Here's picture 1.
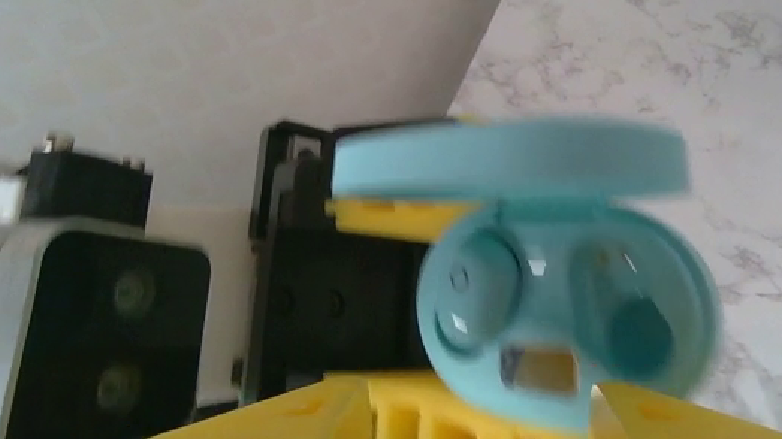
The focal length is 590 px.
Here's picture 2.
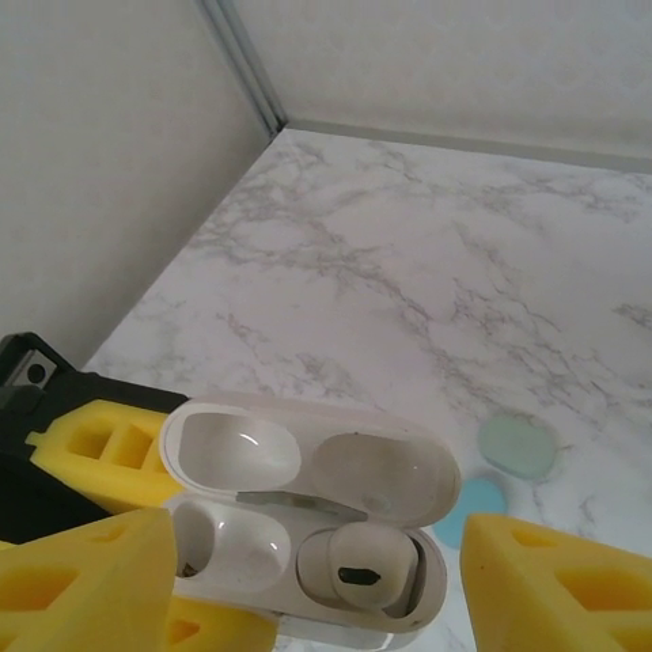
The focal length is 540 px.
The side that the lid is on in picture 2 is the left.
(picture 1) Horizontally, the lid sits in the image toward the right.
